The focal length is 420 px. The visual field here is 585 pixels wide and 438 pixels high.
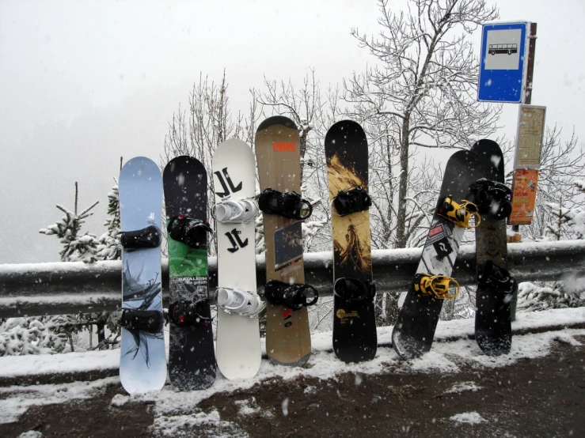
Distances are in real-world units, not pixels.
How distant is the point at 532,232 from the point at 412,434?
69.9ft

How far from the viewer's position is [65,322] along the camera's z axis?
363 centimetres

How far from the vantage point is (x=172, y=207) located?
8.82 feet

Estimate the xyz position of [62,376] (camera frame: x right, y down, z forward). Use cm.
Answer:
(-130, 90, 238)

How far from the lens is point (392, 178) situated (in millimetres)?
12367

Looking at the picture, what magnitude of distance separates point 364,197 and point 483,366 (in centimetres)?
131

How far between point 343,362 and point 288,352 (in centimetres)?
36

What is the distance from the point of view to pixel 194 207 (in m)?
2.72

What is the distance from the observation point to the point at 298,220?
2809 millimetres

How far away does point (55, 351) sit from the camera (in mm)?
3447

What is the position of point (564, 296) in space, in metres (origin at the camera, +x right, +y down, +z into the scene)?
(2.78, 0.80, 4.29)

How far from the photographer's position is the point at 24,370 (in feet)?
7.79

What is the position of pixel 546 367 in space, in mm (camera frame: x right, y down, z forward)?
(1595, 932, 2629)

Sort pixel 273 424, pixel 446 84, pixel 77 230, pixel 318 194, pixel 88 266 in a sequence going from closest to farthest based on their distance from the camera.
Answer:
pixel 273 424
pixel 88 266
pixel 77 230
pixel 446 84
pixel 318 194

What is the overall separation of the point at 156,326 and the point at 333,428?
1149mm

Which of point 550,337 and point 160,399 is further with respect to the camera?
point 550,337

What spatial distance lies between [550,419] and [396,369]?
0.82m

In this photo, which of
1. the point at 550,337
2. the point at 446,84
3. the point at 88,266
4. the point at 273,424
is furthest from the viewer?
the point at 446,84

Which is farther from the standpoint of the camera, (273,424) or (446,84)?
(446,84)

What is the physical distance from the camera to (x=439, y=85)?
12.0 metres

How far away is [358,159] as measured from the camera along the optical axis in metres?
3.04

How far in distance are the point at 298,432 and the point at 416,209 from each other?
455 inches

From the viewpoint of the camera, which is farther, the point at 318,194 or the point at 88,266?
the point at 318,194
